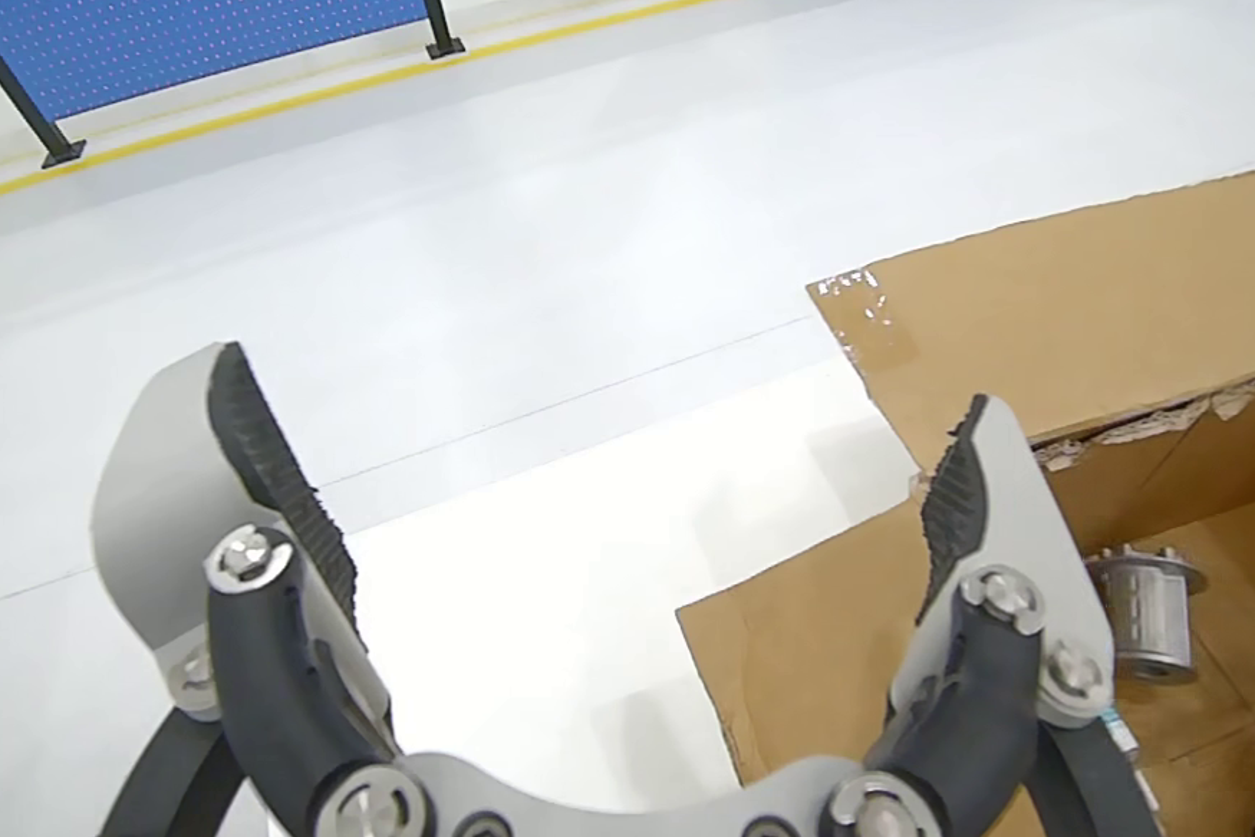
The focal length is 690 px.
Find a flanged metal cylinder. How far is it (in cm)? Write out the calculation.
Position in the image: (1146, 593)
Edges: (1142, 680), (1146, 553)
Span in pixels = √((1146 − 1142)² + (680 − 553)²) = 127 px
True span ≈ 6.6 cm
Distance = focal length × true span / span in pixels = 690 × 6.6 / 127 = 35.9 cm
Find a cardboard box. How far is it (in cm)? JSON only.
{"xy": [1224, 378], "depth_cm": 29.6}
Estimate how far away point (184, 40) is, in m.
2.360
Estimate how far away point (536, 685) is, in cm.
39.2
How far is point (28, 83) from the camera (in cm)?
227.2
